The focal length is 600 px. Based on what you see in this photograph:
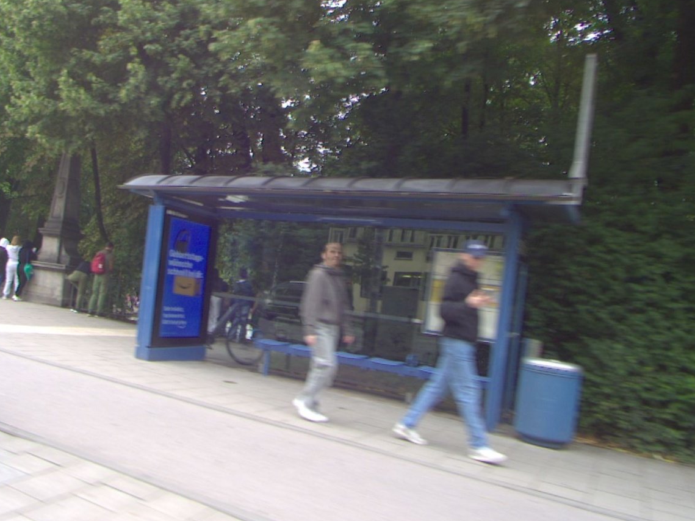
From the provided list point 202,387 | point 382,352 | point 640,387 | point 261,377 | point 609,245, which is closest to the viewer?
point 202,387

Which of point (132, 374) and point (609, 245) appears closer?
point (132, 374)

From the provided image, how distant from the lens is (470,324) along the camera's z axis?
17.3ft

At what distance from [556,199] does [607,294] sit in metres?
2.06

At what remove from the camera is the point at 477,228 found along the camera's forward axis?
25.4ft

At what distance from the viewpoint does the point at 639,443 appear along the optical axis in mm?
6885

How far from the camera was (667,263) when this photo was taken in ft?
23.8

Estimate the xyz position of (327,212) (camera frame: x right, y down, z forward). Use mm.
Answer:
(-313, -656, 8662)

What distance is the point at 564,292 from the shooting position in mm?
7655

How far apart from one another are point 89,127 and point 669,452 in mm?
10562

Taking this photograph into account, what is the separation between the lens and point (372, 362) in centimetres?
778

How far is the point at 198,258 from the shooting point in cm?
903

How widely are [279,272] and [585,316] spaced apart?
4472 millimetres

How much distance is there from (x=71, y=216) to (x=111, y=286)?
262 centimetres

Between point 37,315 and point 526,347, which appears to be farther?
point 37,315

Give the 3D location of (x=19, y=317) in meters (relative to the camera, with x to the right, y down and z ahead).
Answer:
(-6.62, 1.09, 11.38)

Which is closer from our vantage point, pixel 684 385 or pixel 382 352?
pixel 684 385

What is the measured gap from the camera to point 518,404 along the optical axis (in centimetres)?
772

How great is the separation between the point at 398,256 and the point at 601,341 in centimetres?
280

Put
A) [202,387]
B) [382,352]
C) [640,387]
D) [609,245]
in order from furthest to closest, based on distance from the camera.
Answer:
[382,352] → [609,245] → [640,387] → [202,387]

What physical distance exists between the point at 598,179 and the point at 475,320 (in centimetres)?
318

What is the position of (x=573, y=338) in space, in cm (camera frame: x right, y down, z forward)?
(288, 99, 823)

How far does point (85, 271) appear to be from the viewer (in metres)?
13.7
